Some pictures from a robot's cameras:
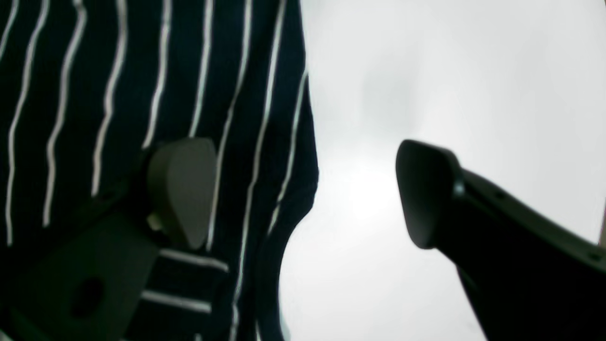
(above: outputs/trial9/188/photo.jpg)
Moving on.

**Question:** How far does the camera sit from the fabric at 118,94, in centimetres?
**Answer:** The depth is 16.7 centimetres.

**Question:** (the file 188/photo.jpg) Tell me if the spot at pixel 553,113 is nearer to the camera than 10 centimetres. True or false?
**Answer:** False.

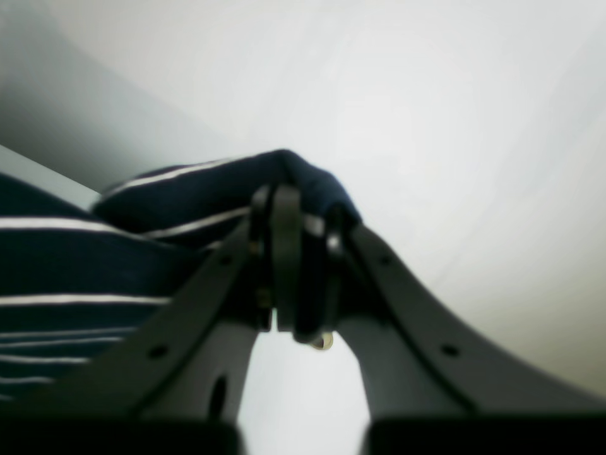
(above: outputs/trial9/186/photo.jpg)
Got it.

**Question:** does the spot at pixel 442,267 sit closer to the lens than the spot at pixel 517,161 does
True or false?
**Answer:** False.

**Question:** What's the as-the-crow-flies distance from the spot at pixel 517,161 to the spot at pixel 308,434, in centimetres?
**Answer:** About 51.4 centimetres.

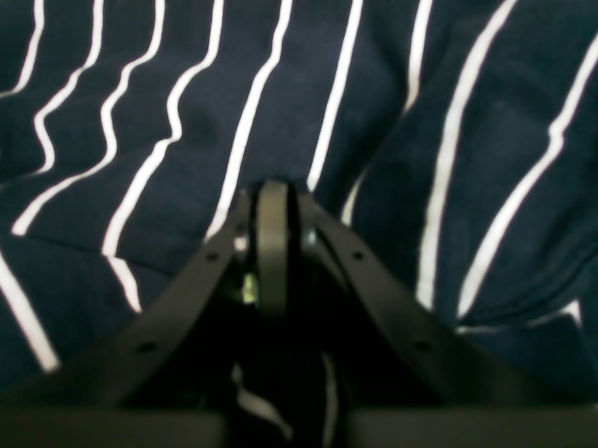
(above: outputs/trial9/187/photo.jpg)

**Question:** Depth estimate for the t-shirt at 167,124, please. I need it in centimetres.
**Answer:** The camera is 12.3 centimetres from the t-shirt at 167,124.

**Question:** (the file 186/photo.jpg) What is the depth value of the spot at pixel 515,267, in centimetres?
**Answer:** I'd estimate 65.4 centimetres.

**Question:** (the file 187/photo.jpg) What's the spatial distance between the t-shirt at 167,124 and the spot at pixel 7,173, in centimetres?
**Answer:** About 7.2 centimetres.

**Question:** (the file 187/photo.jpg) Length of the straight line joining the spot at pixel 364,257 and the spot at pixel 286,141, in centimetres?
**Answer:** Close to 5.6 centimetres.

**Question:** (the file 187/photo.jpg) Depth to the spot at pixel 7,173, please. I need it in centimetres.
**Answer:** The spot at pixel 7,173 sits about 13.2 centimetres away.

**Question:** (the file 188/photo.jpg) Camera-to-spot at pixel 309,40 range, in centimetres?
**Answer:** About 19.0 centimetres from the camera.

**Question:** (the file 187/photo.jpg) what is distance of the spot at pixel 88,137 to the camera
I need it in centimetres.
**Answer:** Around 12.7 centimetres.

